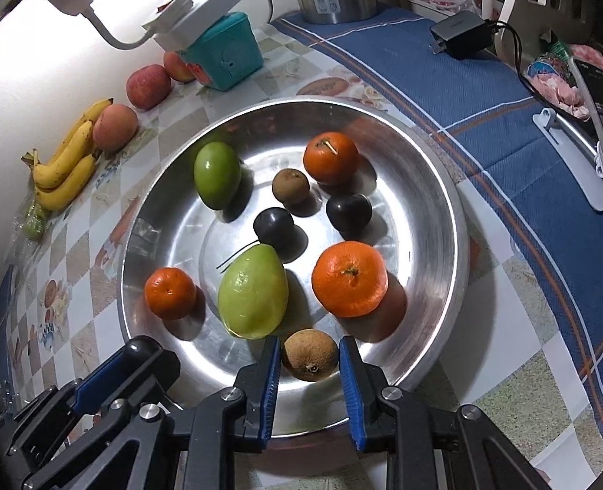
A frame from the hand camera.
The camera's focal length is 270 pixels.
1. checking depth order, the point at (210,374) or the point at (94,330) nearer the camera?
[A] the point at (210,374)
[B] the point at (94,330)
[A]
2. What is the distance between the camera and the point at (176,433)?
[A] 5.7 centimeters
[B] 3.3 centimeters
[A]
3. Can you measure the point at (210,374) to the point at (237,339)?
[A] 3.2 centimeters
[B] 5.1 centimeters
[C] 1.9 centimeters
[A]
